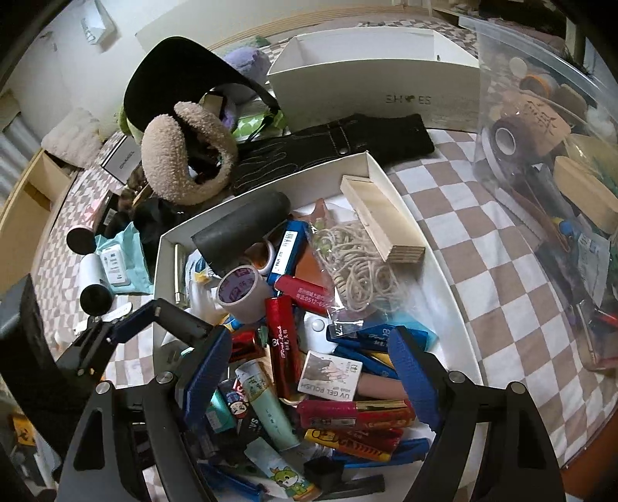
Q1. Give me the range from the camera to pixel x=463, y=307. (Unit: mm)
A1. 183 millimetres from the camera.

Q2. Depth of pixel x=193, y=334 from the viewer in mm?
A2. The camera is 149 millimetres from pixel x=193, y=334.

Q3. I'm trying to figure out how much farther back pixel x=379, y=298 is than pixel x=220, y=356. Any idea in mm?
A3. By about 80 millimetres.

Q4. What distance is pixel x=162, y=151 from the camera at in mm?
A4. The camera is 235 millimetres from pixel x=162, y=151.

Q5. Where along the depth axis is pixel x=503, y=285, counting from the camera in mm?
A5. About 177 millimetres.

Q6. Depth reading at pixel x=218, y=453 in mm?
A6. 145 millimetres or so.

